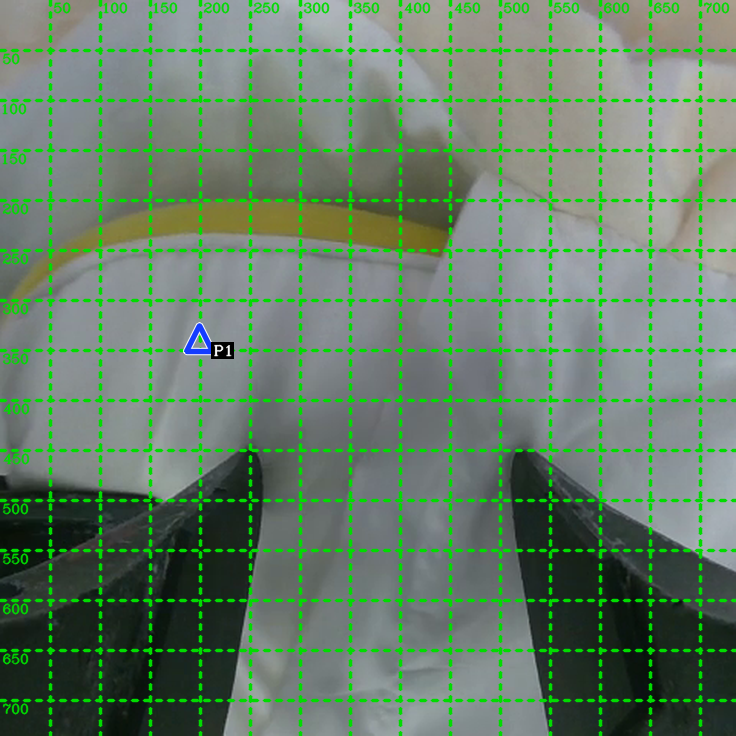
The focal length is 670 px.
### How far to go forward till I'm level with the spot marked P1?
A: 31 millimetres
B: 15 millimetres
B

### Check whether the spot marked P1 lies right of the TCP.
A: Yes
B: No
B

